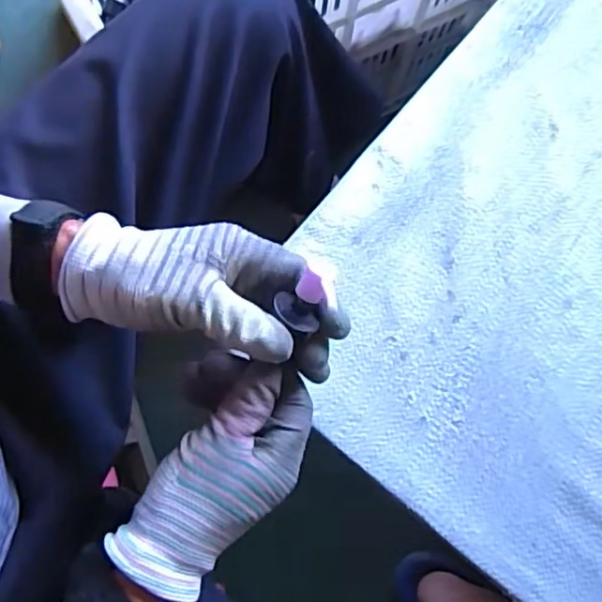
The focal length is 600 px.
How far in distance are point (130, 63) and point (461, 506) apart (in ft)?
1.29

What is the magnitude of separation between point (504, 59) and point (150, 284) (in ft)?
1.26

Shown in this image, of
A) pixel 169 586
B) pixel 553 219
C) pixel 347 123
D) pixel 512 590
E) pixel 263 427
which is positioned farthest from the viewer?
pixel 347 123

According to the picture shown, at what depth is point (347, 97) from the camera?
2.085ft

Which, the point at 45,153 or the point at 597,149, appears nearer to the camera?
the point at 45,153

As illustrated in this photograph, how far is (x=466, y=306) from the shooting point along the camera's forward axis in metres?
0.46

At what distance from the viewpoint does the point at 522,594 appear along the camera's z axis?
416 mm

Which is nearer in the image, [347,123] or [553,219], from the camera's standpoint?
[553,219]

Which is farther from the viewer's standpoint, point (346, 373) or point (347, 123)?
point (347, 123)

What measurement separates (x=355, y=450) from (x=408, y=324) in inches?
3.95

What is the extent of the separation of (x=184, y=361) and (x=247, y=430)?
50.9cm

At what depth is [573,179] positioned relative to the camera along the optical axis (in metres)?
0.49

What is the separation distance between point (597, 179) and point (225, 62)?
1.040 feet

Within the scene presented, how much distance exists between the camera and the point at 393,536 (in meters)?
0.84

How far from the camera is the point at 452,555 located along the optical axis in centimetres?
81.3

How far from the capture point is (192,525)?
1.068ft

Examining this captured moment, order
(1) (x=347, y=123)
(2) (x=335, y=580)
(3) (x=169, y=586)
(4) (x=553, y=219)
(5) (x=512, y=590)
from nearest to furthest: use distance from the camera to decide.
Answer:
(3) (x=169, y=586)
(5) (x=512, y=590)
(4) (x=553, y=219)
(1) (x=347, y=123)
(2) (x=335, y=580)

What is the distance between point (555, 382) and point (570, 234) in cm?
12.1

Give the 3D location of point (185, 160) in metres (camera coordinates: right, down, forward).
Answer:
(-0.090, -0.111, 0.460)

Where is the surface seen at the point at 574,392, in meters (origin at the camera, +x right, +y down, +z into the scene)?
(0.203, 0.066, 0.446)

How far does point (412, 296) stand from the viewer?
460mm

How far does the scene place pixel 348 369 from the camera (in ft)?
1.47

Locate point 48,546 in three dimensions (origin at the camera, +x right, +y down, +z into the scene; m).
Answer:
(-0.145, 0.139, 0.353)
